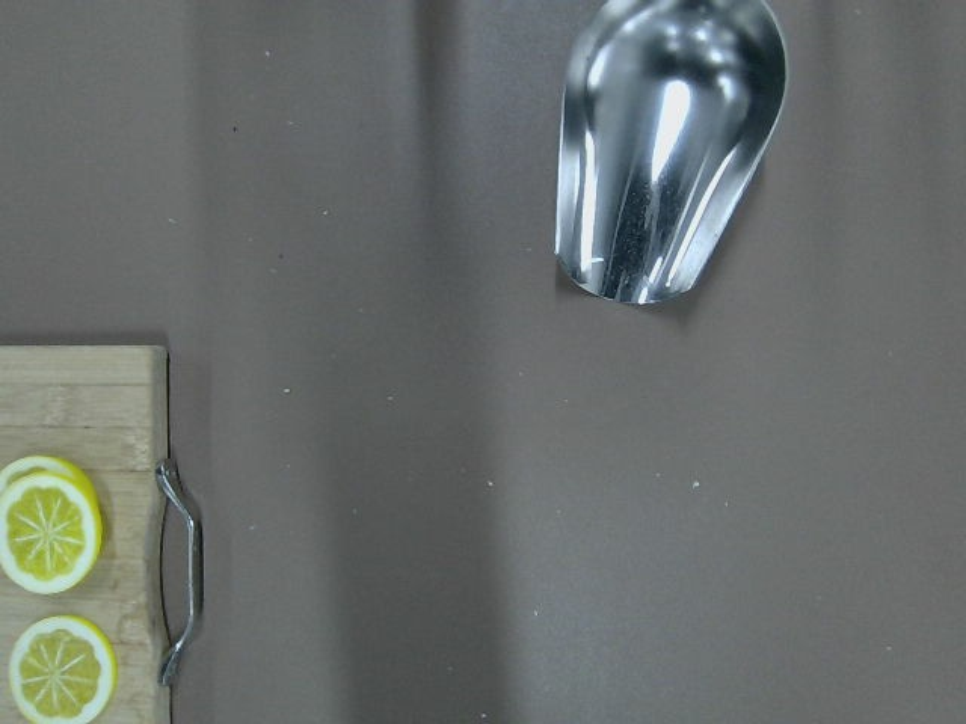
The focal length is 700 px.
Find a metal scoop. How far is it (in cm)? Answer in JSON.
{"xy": [675, 82], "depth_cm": 32.6}
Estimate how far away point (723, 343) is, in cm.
35.1
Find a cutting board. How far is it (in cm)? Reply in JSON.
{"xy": [88, 406], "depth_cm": 36.5}
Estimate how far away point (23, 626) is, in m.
0.368
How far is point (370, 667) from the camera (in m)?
0.368
